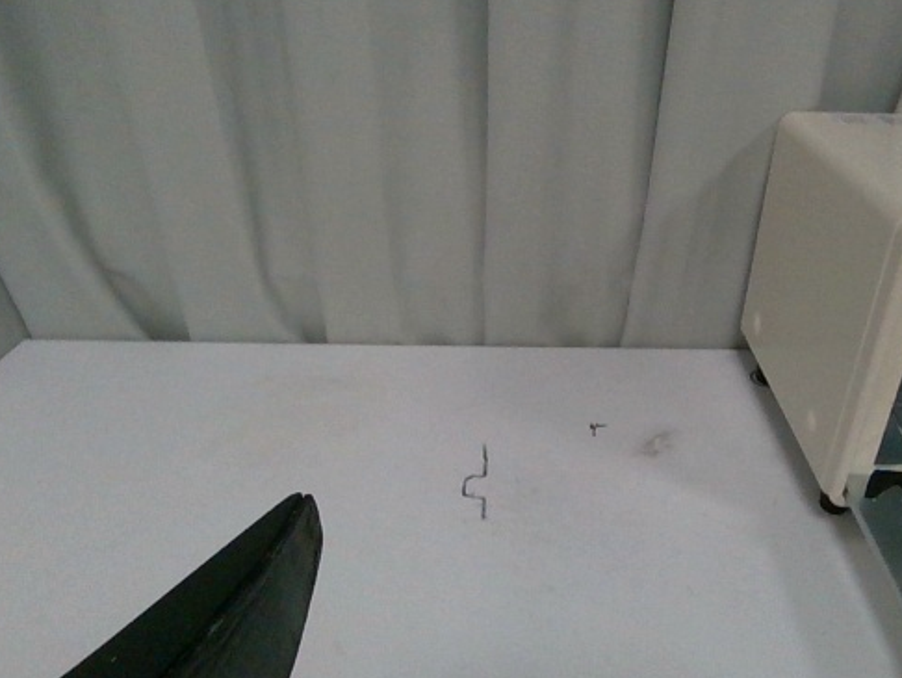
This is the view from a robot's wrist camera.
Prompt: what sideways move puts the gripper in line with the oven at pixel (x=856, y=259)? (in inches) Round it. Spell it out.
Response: right by six inches

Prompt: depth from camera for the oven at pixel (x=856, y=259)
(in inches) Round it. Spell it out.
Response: fifteen inches

